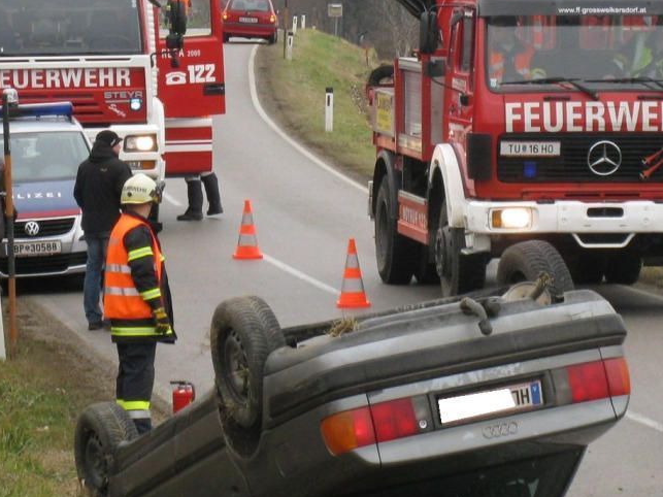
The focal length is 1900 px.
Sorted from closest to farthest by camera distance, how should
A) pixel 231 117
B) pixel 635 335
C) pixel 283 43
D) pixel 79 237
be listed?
pixel 635 335 → pixel 79 237 → pixel 231 117 → pixel 283 43

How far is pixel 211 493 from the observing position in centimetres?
793

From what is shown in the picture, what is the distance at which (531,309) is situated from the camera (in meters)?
7.37

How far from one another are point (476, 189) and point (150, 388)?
20.2 feet

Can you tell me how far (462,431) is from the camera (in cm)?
711

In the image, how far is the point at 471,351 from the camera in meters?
7.13

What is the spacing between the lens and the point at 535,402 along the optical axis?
720cm

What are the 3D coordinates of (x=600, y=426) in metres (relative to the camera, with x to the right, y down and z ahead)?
(1.04, 0.69, 7.28)

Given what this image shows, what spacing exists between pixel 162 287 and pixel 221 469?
295cm

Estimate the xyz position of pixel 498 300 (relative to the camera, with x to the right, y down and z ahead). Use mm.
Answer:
(668, 208, 7560)

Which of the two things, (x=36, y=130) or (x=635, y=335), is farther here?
(x=36, y=130)

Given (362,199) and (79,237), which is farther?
(362,199)

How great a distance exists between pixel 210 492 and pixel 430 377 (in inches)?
52.7

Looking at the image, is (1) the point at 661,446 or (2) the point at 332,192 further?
(2) the point at 332,192

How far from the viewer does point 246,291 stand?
19.0 meters

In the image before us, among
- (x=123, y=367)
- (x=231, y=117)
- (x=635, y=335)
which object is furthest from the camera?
(x=231, y=117)

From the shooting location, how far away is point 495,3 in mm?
16391

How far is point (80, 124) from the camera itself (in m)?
21.7

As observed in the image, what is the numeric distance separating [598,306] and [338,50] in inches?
2395

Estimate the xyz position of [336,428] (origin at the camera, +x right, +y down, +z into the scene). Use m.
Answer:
(0.02, 0.67, 7.02)

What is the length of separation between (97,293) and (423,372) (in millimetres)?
10063

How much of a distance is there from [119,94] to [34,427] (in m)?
9.90

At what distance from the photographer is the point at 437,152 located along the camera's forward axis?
671 inches
